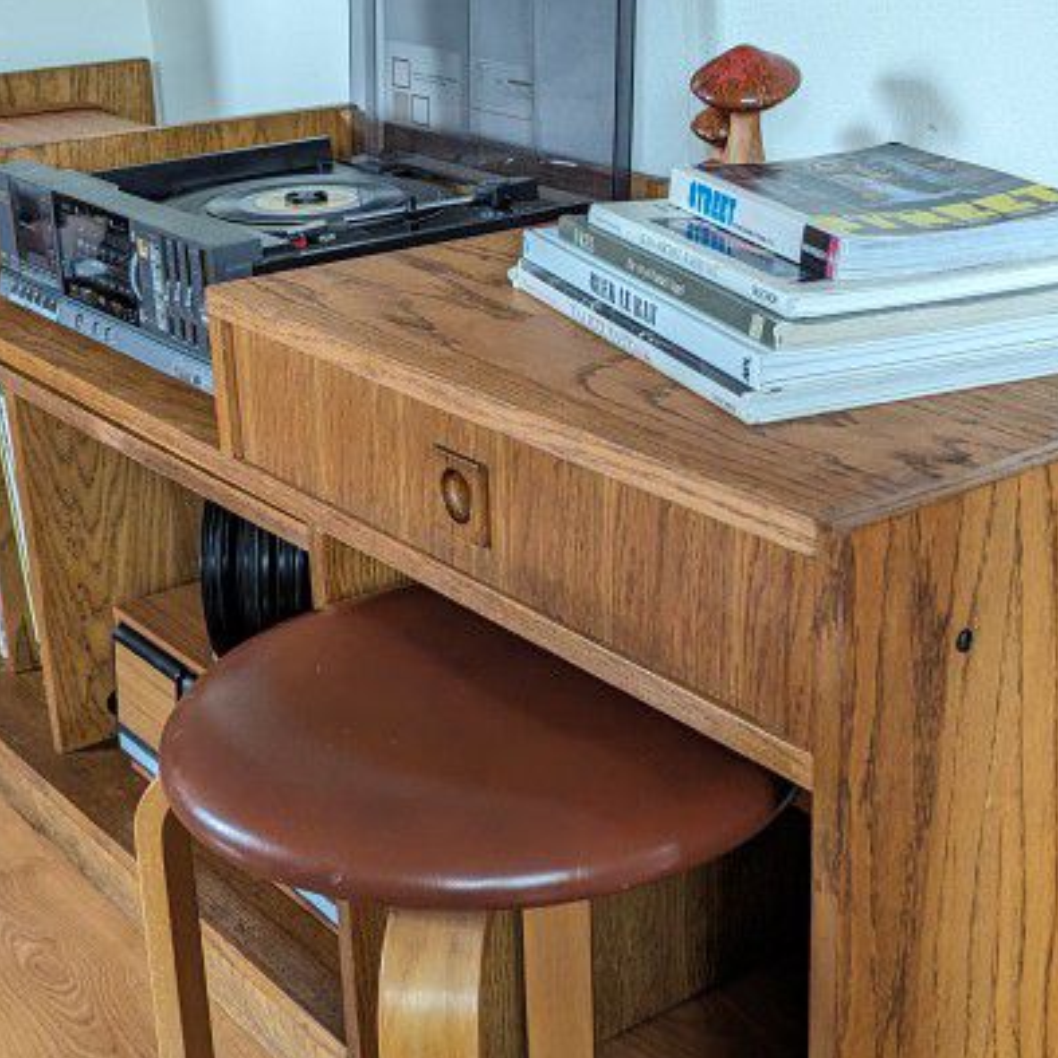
- Find the distance between the turntable platter at pixel (x=304, y=200) and the camera. In meters, please.
- Looks like 2.24 meters.
